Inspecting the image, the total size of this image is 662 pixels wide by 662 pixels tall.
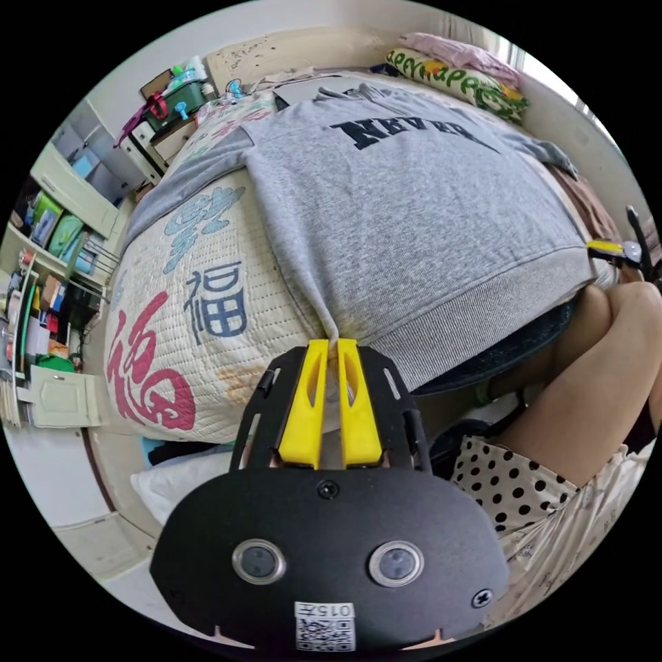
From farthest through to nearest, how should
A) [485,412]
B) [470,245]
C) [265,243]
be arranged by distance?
1. [485,412]
2. [265,243]
3. [470,245]

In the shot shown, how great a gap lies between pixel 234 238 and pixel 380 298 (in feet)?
0.727

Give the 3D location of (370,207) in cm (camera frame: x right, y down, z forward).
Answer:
(4.6, -16.2, 20.7)

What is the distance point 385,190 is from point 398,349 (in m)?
0.207

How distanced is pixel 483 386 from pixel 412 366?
2.290 feet

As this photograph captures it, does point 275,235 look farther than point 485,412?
No

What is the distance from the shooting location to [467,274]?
7.07 inches

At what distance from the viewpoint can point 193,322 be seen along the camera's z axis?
0.210 meters

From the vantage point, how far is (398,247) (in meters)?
0.193

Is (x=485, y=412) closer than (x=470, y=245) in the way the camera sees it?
No

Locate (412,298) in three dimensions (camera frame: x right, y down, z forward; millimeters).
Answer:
(80, -39, 184)

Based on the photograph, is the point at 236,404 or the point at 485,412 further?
the point at 485,412

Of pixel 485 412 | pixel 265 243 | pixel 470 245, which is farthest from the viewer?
pixel 485 412

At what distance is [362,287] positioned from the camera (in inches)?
7.41

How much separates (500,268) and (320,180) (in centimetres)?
27.5

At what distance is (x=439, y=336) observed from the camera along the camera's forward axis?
0.613 feet

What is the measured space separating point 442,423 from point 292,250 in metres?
0.861

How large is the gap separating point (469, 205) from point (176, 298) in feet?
1.413

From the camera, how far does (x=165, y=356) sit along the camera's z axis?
203mm

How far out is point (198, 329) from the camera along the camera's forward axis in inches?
8.21

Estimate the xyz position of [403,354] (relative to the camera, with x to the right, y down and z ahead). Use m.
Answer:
(0.072, 0.017, 0.192)

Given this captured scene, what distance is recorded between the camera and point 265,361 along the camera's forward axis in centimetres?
21.1

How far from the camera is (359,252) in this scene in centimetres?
19.5
